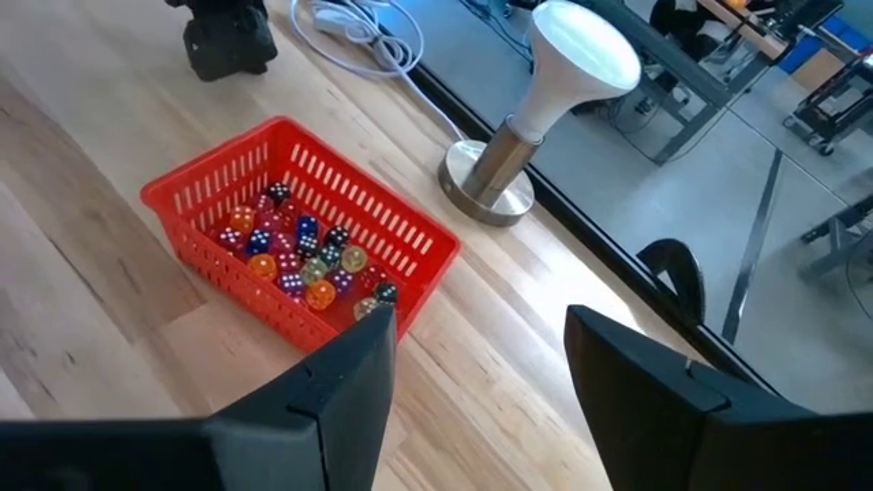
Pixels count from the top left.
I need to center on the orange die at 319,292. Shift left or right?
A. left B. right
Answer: A. left
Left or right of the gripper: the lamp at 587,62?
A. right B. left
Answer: A. right
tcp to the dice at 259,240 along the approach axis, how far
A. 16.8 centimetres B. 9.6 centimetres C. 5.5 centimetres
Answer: A. 16.8 centimetres
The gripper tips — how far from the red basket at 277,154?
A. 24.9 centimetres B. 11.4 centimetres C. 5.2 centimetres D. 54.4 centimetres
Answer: A. 24.9 centimetres
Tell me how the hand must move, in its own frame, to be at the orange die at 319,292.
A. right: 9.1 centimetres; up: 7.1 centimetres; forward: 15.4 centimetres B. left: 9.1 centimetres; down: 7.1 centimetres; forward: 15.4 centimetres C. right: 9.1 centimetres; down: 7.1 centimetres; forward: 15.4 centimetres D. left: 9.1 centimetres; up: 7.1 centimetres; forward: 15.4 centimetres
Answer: B. left: 9.1 centimetres; down: 7.1 centimetres; forward: 15.4 centimetres
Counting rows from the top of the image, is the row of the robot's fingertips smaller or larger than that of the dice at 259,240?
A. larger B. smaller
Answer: A. larger
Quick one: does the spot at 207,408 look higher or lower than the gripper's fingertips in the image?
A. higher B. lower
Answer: B. lower
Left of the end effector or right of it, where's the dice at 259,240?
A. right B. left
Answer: B. left
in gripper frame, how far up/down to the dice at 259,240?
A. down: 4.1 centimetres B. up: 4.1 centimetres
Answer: A. down: 4.1 centimetres
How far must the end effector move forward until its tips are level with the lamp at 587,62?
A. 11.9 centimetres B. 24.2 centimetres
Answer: B. 24.2 centimetres
